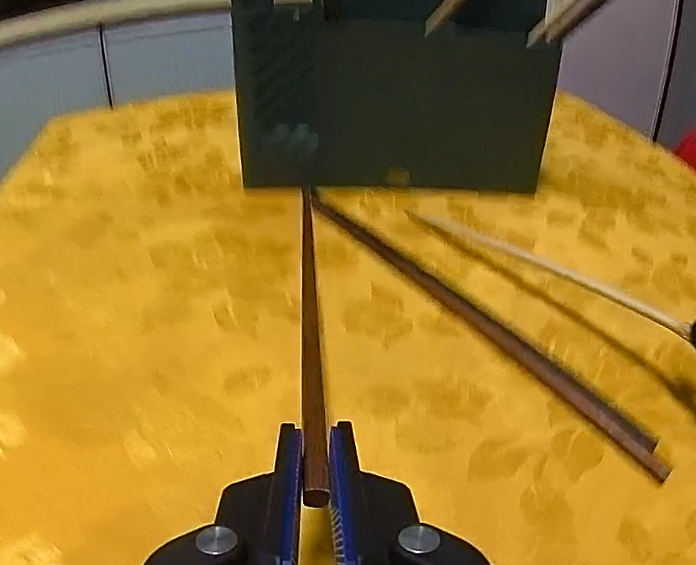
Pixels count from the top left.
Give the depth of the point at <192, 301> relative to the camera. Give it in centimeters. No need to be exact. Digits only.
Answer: 25
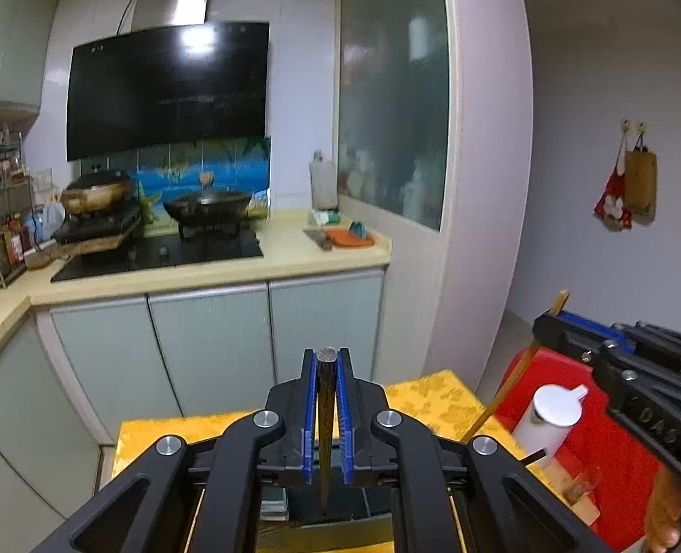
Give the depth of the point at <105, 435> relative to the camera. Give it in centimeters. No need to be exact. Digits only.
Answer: 85
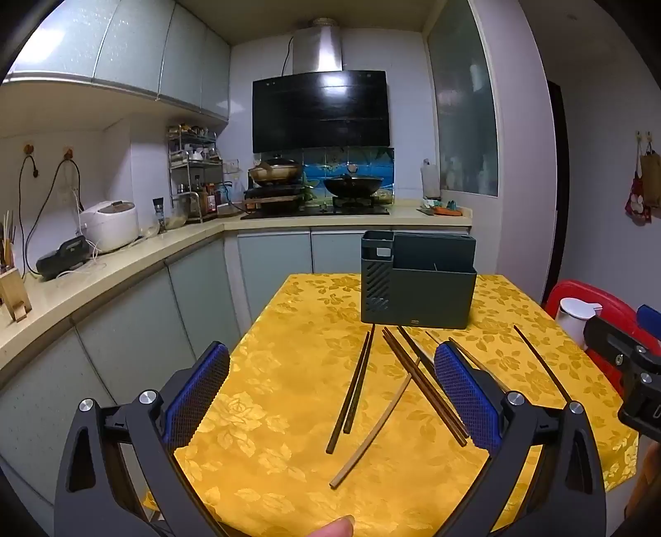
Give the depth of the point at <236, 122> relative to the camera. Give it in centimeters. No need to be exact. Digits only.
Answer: 146
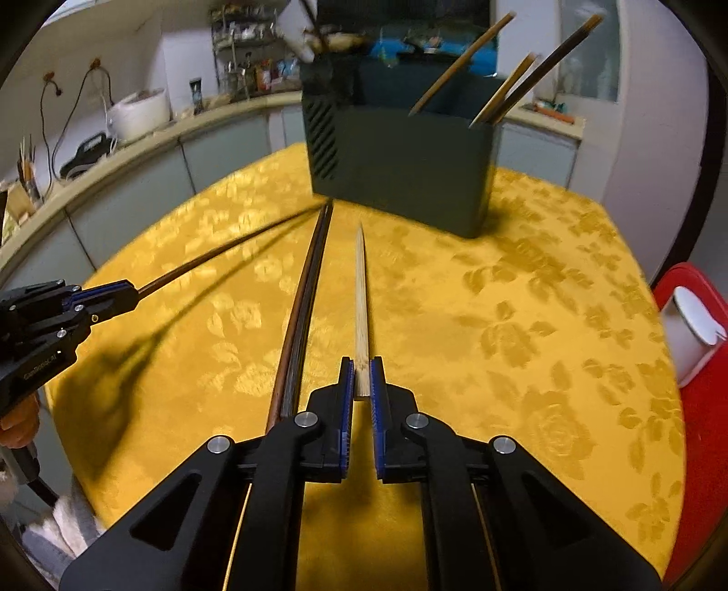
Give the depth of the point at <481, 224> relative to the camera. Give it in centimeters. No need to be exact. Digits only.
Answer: 26
